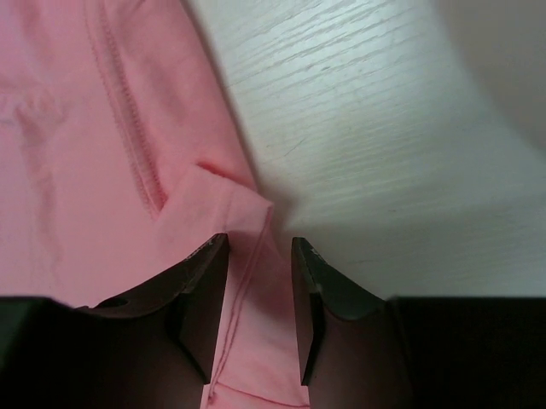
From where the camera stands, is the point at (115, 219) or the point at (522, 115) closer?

the point at (522, 115)

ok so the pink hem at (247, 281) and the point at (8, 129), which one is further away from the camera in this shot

the point at (8, 129)

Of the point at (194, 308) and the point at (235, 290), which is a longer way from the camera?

the point at (235, 290)

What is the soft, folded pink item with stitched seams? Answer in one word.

Cloth

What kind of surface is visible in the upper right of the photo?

A pale, smooth surface with faint streaks

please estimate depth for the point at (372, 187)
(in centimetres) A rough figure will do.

14 cm

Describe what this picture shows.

Two dark gripper fingers are positioned around a folded corner of pink fabric lying on a pale surface.

